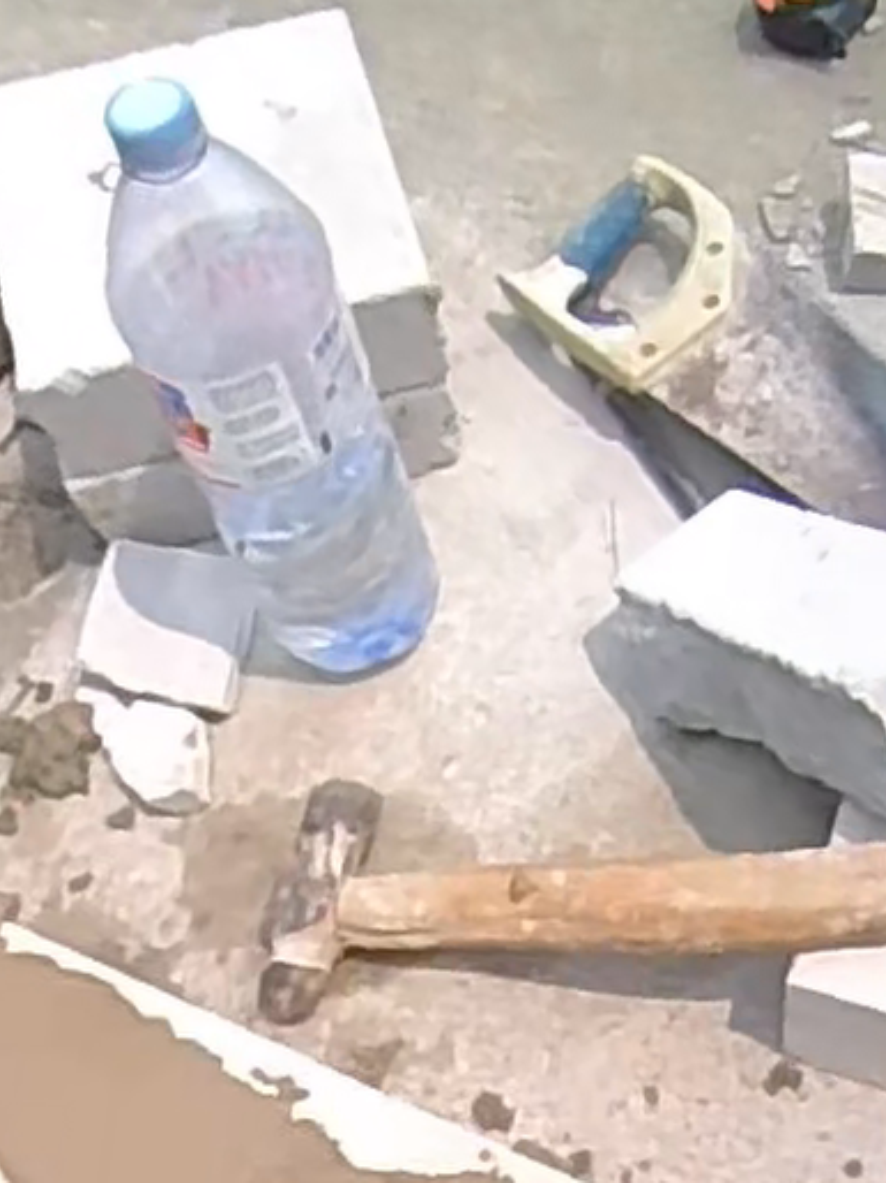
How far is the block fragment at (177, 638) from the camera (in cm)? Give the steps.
Edge pixels: (86, 604), (251, 643)
Actual size ≈ 8.6 cm
Size in pixels = √((251 - 86)² + (643 - 604)²) = 170 px
Focal length ≈ 1620 px
Depth = focal length × actual size / size in pixels = 1620 × 8.6 / 170 = 82.0 cm
